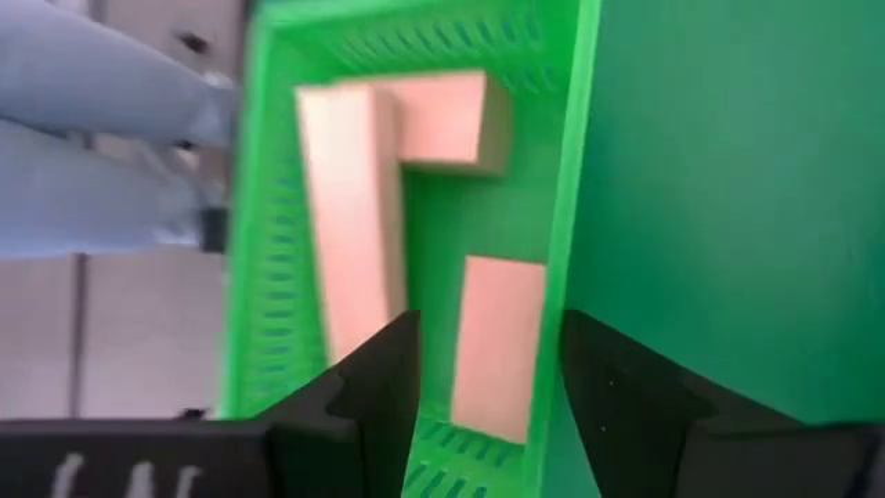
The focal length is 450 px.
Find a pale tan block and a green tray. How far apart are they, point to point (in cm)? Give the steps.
Pale tan block: at (346, 115), depth ≈ 15.0 cm
Green tray: at (321, 40), depth ≈ 15.4 cm
Difference in the image plane ≈ 2.9 cm
Depth difference = 15.4 - 15.0 = 0.4 cm
Distance = sqrt(difference in the image plane^2 + depth difference^2) = sqrt(2.9^2 + 0.4^2) = 2.9 cm
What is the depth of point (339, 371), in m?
0.07
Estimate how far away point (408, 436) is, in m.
0.09
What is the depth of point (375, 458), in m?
0.07
